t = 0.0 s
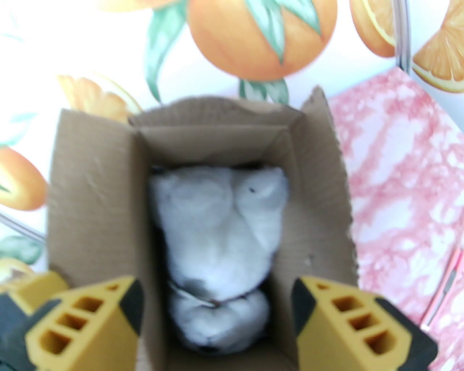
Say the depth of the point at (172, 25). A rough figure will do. around 12in
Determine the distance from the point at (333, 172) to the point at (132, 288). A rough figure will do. around 5in
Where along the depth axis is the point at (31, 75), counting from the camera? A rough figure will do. around 11in
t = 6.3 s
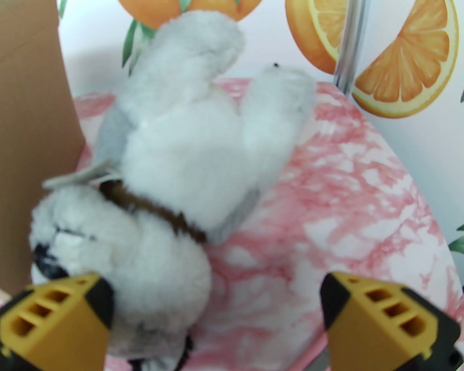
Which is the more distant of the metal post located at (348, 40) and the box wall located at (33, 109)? the metal post
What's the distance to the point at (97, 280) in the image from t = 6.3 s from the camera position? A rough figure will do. around 3in
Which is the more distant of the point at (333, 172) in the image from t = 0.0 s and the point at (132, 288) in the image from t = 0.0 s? the point at (333, 172) in the image from t = 0.0 s
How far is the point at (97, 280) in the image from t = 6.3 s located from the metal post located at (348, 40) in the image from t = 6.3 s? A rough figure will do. around 20in
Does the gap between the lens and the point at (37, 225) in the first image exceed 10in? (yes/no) yes
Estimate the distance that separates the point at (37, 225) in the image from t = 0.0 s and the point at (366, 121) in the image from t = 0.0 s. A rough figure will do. around 37in
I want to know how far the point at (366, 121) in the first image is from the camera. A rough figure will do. around 15in
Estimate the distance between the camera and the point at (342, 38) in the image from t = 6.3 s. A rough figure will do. around 15in
